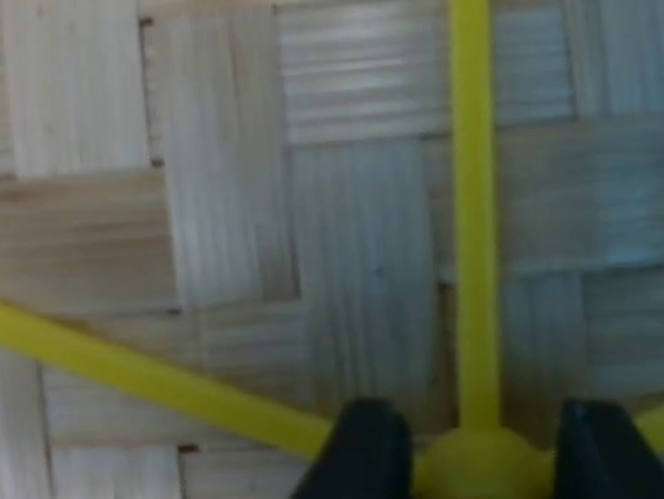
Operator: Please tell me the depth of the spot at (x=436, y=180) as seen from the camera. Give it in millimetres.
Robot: Roughly 130 millimetres
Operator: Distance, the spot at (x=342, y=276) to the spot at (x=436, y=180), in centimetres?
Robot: Roughly 1.4 centimetres
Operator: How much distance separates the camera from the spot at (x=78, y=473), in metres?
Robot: Roughly 0.143 metres
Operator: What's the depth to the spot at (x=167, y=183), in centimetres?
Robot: Roughly 13.5 centimetres
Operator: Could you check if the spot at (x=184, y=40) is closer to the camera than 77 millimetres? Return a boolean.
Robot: False
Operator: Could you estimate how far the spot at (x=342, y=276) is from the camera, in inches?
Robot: Roughly 5.2 inches
